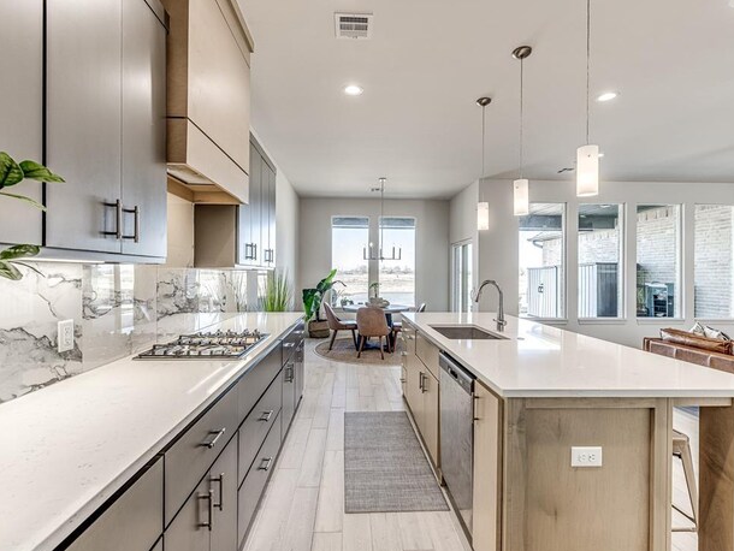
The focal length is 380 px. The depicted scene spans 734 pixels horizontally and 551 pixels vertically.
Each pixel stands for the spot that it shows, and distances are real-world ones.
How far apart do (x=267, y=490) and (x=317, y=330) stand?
540 centimetres

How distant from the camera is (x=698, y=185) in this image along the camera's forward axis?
22.0ft

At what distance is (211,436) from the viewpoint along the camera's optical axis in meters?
1.33

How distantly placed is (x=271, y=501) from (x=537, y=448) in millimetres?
1604

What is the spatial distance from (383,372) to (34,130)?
470 cm

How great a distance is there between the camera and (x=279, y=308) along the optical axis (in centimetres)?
502

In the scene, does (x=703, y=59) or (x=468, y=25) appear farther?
(x=703, y=59)

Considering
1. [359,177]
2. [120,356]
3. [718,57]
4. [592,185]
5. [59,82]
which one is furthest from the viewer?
[359,177]

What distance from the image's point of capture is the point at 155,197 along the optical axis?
1.49 metres

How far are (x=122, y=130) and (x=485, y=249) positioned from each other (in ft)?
19.3

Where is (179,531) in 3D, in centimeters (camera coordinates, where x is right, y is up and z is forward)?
(-55, -76, 111)

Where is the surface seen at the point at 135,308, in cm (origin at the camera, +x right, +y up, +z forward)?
(-122, -18, 199)

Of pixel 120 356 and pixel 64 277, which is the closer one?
pixel 64 277

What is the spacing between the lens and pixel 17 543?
0.62 metres

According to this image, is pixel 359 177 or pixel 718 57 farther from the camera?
pixel 359 177

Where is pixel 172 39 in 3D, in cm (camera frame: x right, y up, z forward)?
(-80, 97, 156)

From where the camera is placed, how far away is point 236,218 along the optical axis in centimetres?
268

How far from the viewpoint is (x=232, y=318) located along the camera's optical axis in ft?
11.5

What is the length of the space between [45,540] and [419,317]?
10.6 feet

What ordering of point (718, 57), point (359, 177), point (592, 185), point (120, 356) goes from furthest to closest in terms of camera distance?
point (359, 177) → point (718, 57) → point (592, 185) → point (120, 356)

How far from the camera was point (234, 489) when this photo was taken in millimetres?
1609

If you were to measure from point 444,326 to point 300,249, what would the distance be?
18.0 feet

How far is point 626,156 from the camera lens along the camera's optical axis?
528cm
